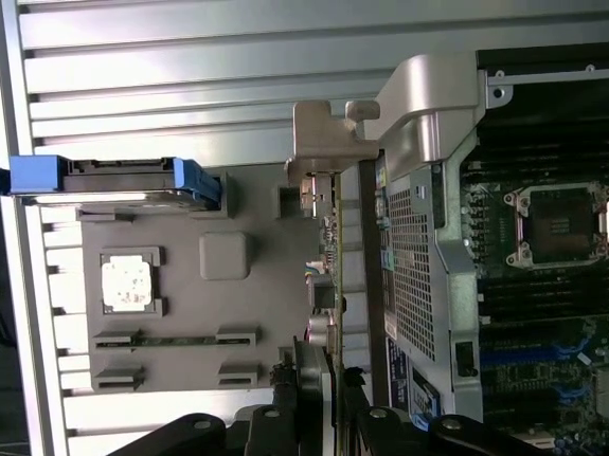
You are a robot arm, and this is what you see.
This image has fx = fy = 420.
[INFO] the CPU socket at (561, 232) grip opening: 8.2 cm
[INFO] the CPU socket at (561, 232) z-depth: 37.6 cm
